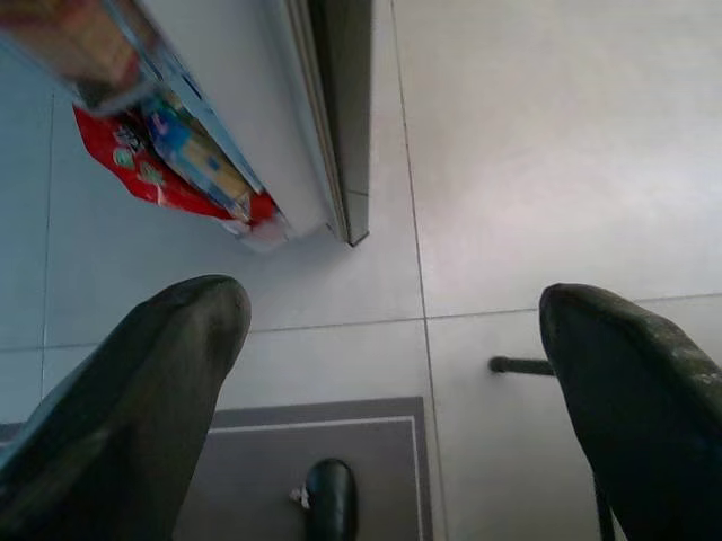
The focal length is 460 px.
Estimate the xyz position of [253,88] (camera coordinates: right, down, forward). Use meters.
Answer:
(-0.064, -0.106, 0.271)

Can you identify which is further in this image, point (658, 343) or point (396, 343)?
point (396, 343)

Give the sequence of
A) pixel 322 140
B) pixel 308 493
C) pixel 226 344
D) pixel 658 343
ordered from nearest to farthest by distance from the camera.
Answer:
1. pixel 658 343
2. pixel 226 344
3. pixel 322 140
4. pixel 308 493

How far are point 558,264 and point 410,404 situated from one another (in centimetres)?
30.8

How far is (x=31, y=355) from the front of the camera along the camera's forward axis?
0.70 metres

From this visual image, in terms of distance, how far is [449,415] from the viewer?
677mm

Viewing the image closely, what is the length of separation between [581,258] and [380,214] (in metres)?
0.31

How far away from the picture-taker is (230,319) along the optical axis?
9.3 cm

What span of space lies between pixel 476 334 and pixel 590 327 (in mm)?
637

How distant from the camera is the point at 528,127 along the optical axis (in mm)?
725

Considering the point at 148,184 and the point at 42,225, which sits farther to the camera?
the point at 42,225

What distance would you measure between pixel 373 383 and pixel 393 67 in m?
0.51

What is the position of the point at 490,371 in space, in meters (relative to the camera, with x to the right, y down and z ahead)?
(0.194, 0.159, 0.687)

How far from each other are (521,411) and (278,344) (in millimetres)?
376

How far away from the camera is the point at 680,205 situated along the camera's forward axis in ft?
2.29

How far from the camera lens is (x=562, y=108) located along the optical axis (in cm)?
73.0

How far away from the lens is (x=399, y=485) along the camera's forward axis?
663 mm

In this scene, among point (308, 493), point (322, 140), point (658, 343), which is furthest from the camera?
point (308, 493)

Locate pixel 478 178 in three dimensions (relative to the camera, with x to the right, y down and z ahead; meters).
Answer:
(0.183, -0.136, 0.712)

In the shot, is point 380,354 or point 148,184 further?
point 380,354

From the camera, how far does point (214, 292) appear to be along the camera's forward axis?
0.09 meters

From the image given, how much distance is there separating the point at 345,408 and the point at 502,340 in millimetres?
259

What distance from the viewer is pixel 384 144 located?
72.6 centimetres
